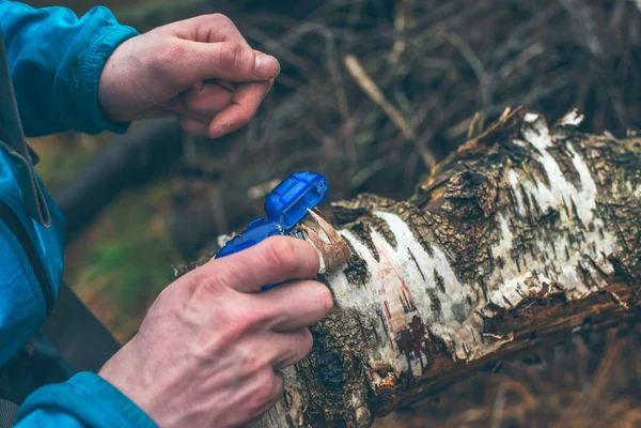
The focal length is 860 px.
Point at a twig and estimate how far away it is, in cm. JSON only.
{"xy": [387, 107], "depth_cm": 85.2}
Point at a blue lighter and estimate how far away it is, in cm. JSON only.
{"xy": [281, 211], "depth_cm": 45.9}
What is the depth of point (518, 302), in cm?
48.6
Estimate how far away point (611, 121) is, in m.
0.76
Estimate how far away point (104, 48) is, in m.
0.53
